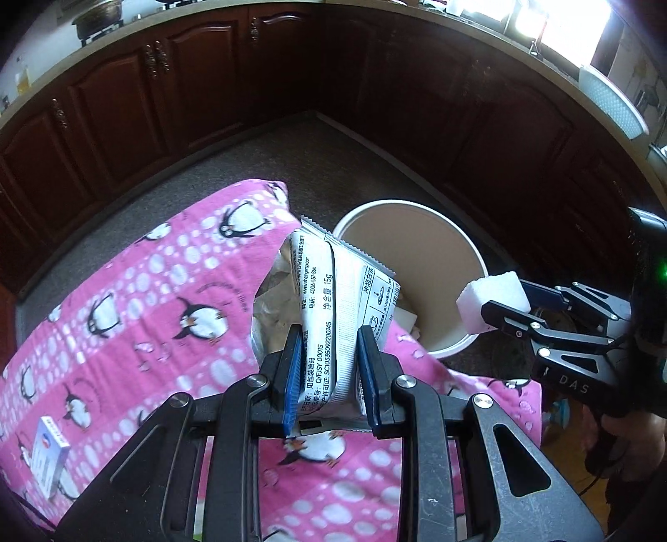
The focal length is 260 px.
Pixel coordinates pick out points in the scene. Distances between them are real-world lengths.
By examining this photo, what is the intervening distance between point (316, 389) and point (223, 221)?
0.733 feet

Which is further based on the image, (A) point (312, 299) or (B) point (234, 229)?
(B) point (234, 229)

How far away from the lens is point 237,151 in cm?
113.5

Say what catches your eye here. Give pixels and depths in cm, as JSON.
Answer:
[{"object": "bin", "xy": [467, 250], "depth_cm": 39.8}, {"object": "sponge", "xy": [477, 297], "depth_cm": 17.5}, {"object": "pink penguin tablecloth", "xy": [125, 316], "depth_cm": 19.4}]

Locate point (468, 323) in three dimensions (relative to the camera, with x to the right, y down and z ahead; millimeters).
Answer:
(111, 40, 183)

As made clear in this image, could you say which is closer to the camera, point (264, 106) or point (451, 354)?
point (451, 354)

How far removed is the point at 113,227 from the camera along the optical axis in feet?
2.76

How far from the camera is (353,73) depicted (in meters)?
0.94

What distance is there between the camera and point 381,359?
9.2 centimetres

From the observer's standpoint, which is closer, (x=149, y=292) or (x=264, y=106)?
(x=149, y=292)

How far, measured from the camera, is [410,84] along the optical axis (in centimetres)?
79.3

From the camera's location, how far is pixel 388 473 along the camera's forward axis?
0.15 meters

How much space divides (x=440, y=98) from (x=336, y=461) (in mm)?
1076

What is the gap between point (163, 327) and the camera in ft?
0.65

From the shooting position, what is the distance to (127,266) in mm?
221

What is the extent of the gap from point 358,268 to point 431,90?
99.9 cm

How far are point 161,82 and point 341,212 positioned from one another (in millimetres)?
928

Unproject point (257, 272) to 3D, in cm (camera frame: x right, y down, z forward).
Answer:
(-6.8, 0.0, 23.4)
